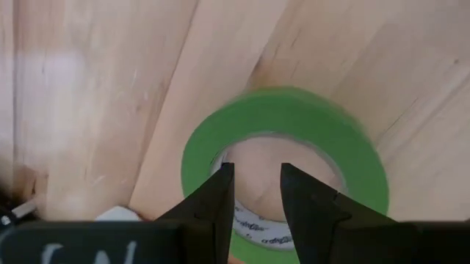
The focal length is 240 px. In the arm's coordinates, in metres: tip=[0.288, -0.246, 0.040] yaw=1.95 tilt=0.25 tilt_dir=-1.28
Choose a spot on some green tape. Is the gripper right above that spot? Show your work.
Green tape: at (294, 120)
Spot straight below the gripper: (272, 138)
Gap right in the image ≈ 0.014 m
Gap up in the image ≈ 0.021 m
Image right, in the arm's axes = (cos(yaw), sin(yaw)) = (cos(1.95), sin(1.95)) = (-0.370, 0.929)
Image up, in the arm's axes = (-sin(yaw), cos(yaw)) = (-0.929, -0.370)
Move = gap right × image right + gap up × image up = 0.014 × (-0.370, 0.929) + 0.021 × (-0.929, -0.370) = (-0.025, 0.005) m
Goal = tip + move = (0.288, -0.246) + (-0.025, 0.005) = (0.263, -0.241) m
Length of the move = √((-0.025)² + 0.005²) = 0.025 m
Lined up (within 0.02 m)? 0.025 ≥ 0.02, so no
